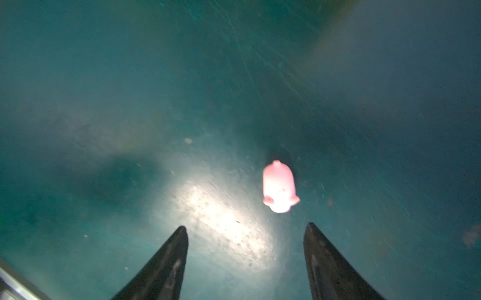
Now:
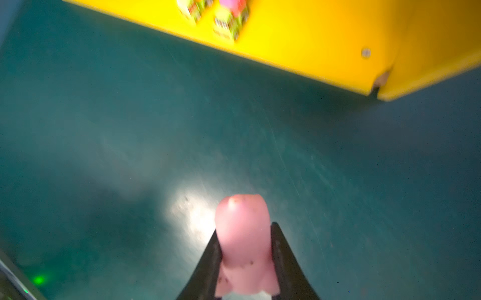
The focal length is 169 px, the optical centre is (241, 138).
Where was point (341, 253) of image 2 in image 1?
[308, 164]
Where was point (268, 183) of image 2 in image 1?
[232, 97]
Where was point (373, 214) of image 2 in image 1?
[341, 121]
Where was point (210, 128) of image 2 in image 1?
[166, 38]
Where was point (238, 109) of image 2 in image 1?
[198, 13]
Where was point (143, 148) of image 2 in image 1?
[89, 66]
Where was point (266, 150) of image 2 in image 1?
[229, 59]
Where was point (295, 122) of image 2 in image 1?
[261, 26]
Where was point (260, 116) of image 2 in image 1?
[222, 21]
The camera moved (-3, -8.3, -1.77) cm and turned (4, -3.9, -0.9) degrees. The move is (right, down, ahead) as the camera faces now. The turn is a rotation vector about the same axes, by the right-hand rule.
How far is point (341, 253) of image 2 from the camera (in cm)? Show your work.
Match in image 1: (308, 164)
Lens distortion: small, but non-square pixels can throw off triangulation
Depth ≈ 19.2 cm
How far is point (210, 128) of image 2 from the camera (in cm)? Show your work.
Match in image 1: (166, 38)
Lens distortion: small, but non-square pixels can throw off triangulation
Depth ≈ 22.5 cm
